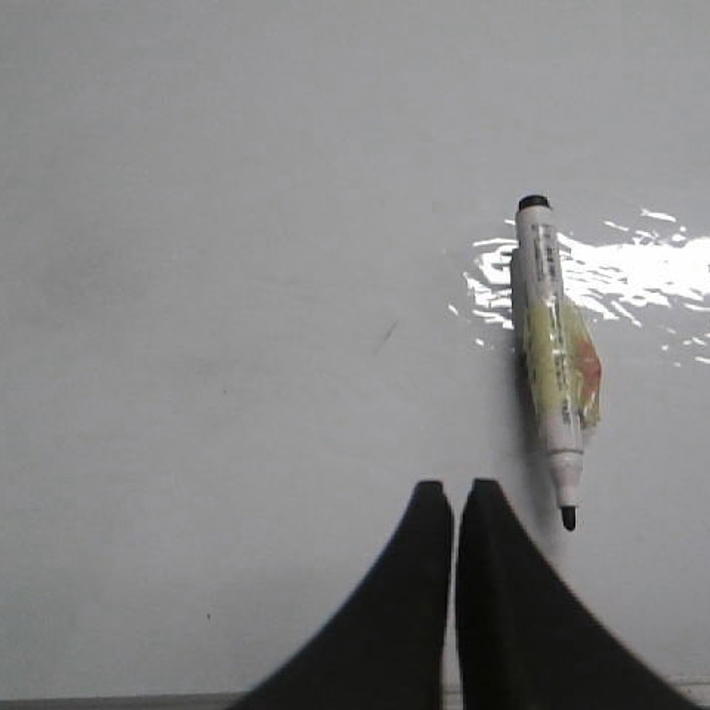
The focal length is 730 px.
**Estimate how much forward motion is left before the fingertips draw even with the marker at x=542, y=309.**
160 millimetres

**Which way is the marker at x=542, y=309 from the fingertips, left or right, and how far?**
right: 35 millimetres

